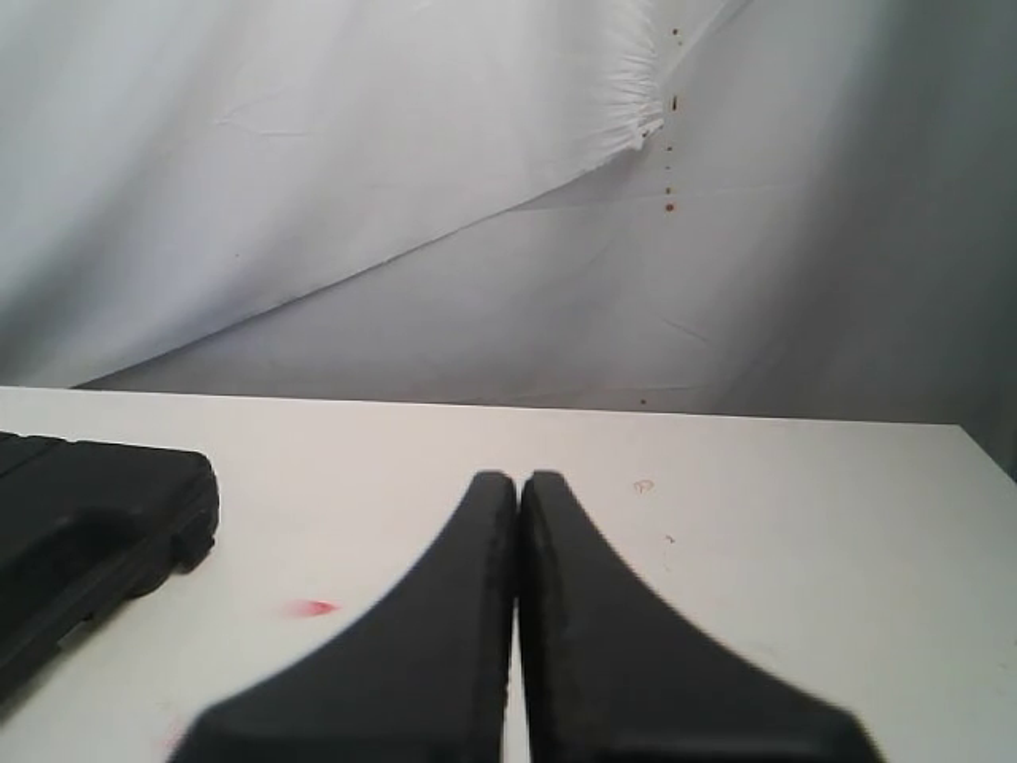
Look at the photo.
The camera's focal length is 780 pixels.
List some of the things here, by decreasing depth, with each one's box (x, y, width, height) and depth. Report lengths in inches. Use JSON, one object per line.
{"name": "white plastic sheet", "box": [0, 0, 661, 385], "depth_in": 37.1}
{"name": "white plastic sheet", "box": [100, 0, 917, 464], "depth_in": 35.9}
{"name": "black plastic case", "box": [0, 432, 219, 271], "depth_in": 17.8}

